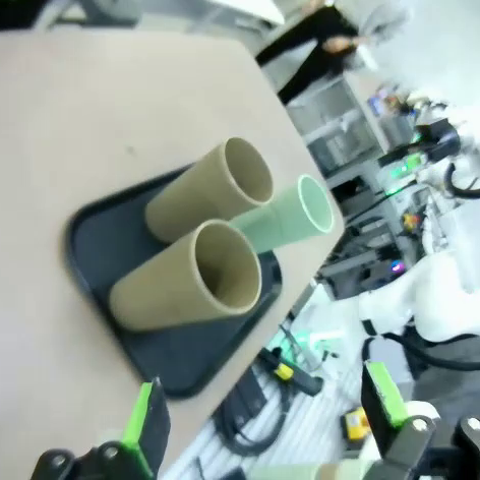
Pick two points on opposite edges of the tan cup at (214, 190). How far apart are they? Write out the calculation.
Real size ≈ 16.9 cm
Edge pixels: (149, 229), (264, 161)
Apparent size = sqrt((264 - 149)^2 + (229 - 161)^2) = 134 px
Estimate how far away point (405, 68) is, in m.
4.175
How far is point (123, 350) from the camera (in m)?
0.388
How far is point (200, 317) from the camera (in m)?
0.322
